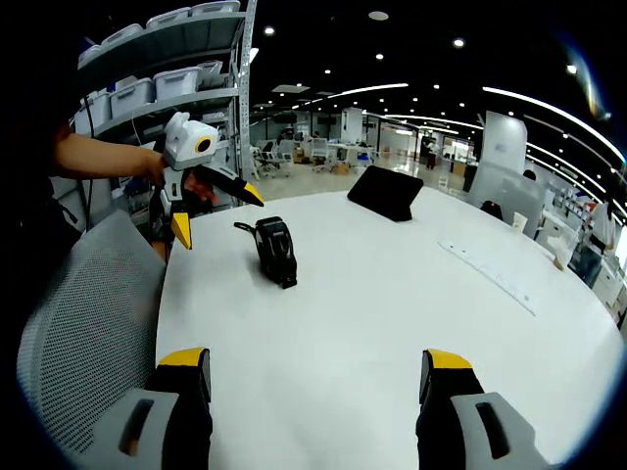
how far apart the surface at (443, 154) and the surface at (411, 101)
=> I get 167.2 centimeters.
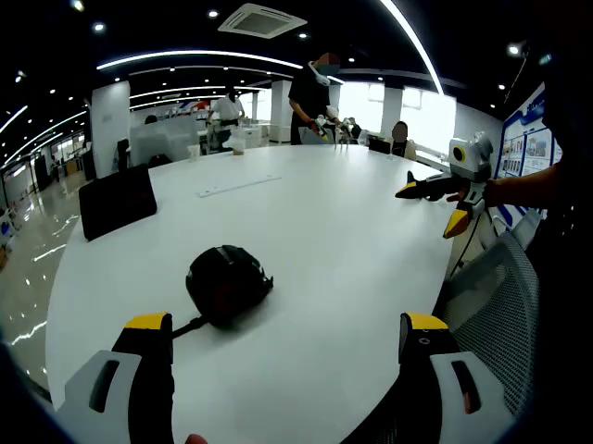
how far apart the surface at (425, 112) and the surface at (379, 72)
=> I get 157.9 centimeters.
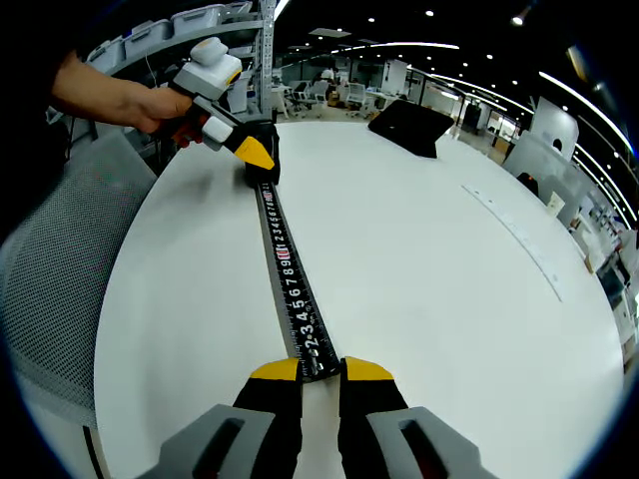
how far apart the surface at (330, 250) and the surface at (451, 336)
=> I get 13.3 centimeters.
